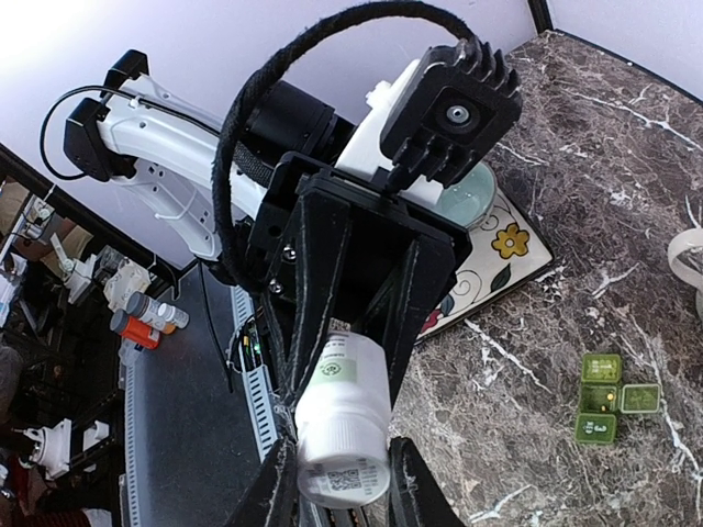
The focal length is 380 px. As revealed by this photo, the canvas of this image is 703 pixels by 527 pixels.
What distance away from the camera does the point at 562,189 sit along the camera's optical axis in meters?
0.431

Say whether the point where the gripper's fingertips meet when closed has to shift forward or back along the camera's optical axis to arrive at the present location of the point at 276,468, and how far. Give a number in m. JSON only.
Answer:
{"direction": "back", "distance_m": 0.019}

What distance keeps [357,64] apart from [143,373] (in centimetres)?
76.6

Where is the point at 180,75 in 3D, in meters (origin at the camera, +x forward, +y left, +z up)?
(0.545, 0.272, 0.321)

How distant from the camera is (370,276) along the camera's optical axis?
0.168 m

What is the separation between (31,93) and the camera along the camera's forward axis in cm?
45.5

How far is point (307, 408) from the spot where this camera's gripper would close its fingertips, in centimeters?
1.6

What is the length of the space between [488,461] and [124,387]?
0.772m

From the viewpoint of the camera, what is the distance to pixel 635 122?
1.330ft

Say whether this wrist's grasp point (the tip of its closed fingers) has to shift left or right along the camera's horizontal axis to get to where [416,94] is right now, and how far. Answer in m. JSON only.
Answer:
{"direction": "right", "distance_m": 0.024}

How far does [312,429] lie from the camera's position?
0.294ft

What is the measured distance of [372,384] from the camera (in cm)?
10.5

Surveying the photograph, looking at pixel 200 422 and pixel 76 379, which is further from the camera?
pixel 76 379

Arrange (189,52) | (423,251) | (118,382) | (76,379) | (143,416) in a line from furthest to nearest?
1. (76,379)
2. (118,382)
3. (143,416)
4. (189,52)
5. (423,251)

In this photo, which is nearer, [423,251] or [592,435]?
[423,251]

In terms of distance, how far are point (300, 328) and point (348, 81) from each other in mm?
632

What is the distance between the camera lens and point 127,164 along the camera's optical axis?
0.338 m

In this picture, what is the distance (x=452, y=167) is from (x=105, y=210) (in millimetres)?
747

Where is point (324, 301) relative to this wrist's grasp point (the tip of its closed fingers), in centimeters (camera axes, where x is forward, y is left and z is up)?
(3.2, 0.6, 3.9)

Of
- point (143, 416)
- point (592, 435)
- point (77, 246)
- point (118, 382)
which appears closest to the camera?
point (592, 435)

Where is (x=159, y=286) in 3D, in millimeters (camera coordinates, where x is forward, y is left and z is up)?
(850, 444, -53)

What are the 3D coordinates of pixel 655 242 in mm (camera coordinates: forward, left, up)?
(330, -363, 26)

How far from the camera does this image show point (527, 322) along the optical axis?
1.253 feet

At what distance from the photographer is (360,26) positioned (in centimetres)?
57.6

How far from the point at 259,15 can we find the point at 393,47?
0.251 meters

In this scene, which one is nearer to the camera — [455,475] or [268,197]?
[268,197]

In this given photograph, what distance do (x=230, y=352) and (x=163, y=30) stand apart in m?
0.553
